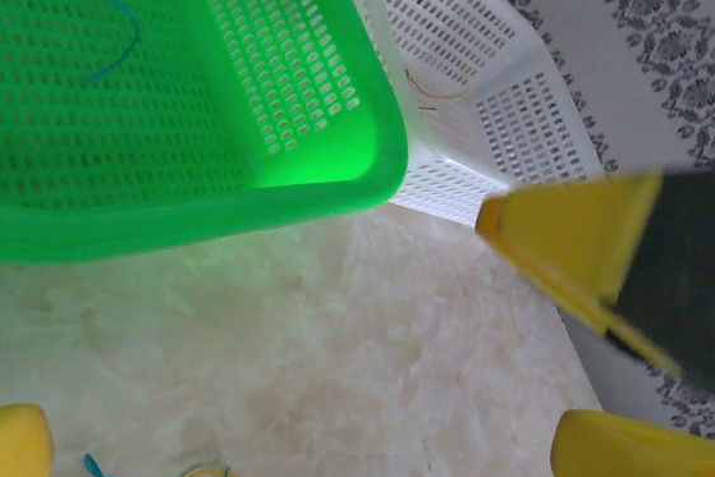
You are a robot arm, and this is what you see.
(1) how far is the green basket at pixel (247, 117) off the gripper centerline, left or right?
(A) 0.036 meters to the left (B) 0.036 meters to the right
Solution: A
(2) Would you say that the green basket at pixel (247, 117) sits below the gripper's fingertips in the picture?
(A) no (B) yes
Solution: A
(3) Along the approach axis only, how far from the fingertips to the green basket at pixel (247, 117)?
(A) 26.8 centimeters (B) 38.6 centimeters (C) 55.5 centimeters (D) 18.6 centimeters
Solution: A
